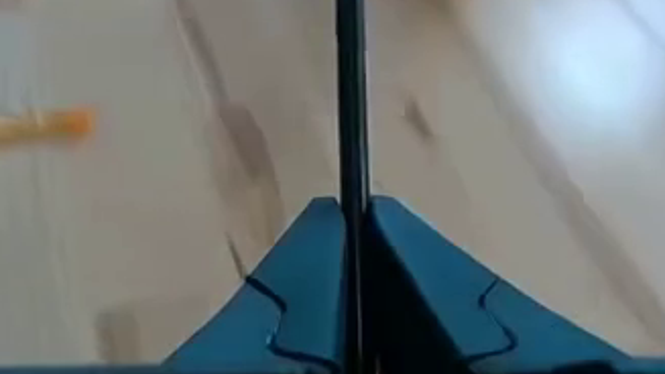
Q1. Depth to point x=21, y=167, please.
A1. 20.6 centimeters

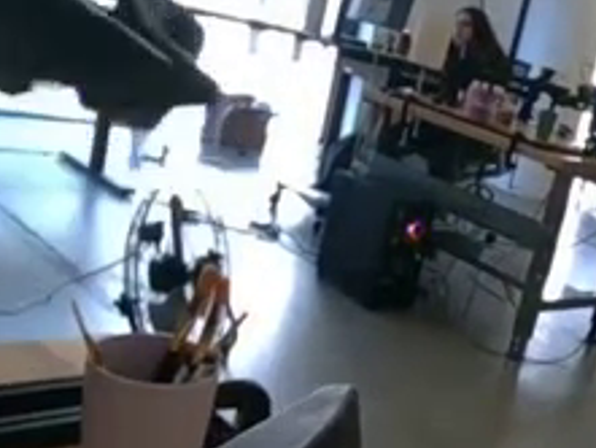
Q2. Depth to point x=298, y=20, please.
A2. 512.4 centimeters

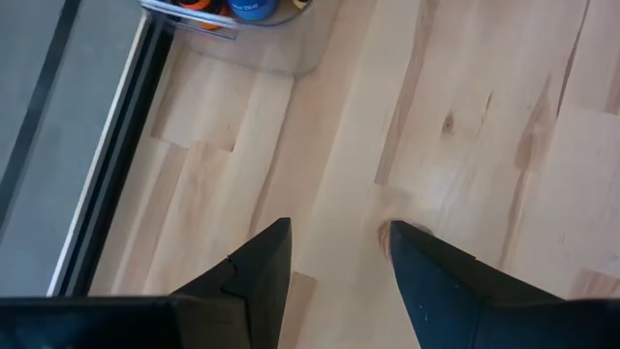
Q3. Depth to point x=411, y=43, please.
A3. 28.2 centimeters

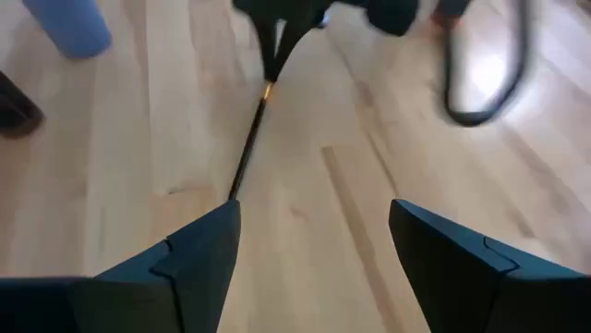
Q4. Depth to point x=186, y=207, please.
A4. 21.4 centimeters

